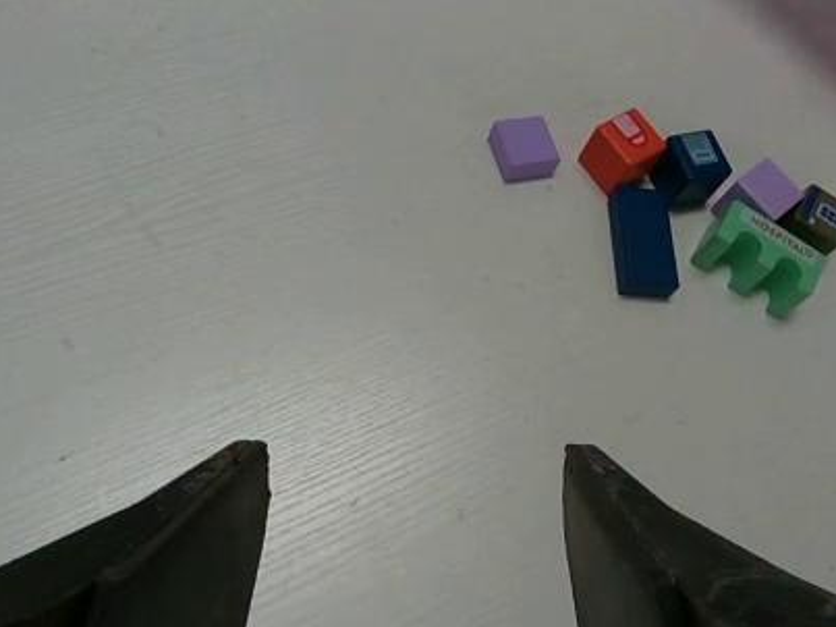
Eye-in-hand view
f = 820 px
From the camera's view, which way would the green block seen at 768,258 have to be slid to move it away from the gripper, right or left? right
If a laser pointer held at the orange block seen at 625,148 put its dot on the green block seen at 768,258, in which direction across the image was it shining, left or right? right
